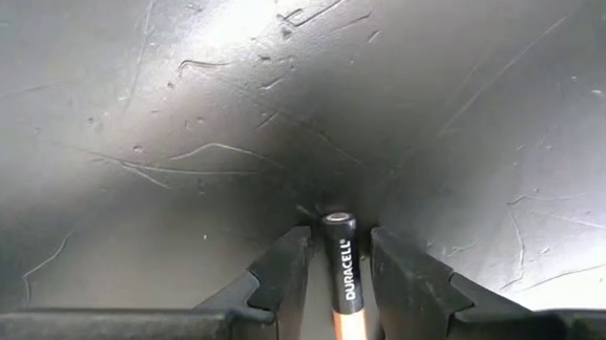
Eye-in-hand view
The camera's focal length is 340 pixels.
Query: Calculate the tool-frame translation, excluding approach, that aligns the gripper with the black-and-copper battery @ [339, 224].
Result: right: 1 mm, up: 9 mm
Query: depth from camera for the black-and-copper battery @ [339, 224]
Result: 104 mm
